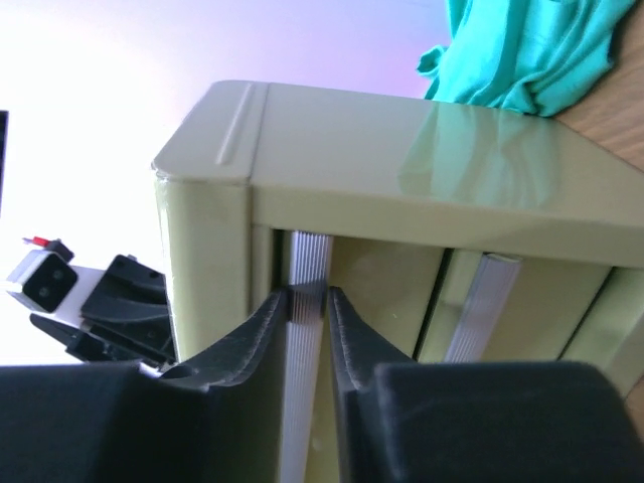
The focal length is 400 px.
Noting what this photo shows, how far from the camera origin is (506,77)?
8.92 inches

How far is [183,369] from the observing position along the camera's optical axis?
74 millimetres

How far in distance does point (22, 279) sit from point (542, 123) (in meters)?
0.39

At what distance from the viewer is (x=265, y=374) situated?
0.277 feet

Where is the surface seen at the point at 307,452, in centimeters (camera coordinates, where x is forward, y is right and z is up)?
(18.3, -0.8, -9.7)

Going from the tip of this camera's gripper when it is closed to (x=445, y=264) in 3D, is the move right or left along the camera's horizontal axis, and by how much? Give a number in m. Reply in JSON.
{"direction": "right", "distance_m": 0.049}

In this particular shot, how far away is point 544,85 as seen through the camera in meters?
0.20

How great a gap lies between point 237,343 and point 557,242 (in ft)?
0.34

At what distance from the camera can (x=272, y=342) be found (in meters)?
0.09

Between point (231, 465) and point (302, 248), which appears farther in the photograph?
point (302, 248)

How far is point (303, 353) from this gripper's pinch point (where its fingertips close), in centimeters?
2.2

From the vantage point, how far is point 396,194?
0.399ft

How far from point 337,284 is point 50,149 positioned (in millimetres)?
783

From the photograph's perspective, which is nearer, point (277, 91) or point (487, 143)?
point (487, 143)

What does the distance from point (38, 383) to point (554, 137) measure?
0.741ft

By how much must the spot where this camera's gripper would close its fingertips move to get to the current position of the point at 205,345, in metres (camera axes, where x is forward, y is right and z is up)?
(0.002, -0.039, -0.019)

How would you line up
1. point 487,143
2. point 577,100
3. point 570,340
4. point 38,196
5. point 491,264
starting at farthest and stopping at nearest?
point 38,196 > point 577,100 > point 487,143 > point 570,340 > point 491,264

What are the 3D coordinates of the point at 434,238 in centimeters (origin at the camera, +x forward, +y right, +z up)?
(12.7, 3.5, 0.1)

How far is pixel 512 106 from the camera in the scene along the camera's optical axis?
0.23 m

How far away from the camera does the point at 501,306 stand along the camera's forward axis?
13.8cm

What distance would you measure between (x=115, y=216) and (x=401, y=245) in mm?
807

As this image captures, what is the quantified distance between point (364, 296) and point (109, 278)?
309 millimetres

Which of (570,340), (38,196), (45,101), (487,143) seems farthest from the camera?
(38,196)

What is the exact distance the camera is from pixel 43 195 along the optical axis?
0.77 metres

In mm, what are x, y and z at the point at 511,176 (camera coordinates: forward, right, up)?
(145, 69, 25)

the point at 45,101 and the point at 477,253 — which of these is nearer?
the point at 477,253

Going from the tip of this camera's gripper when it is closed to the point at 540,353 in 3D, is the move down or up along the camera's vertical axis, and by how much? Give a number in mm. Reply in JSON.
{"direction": "down", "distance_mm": 25}
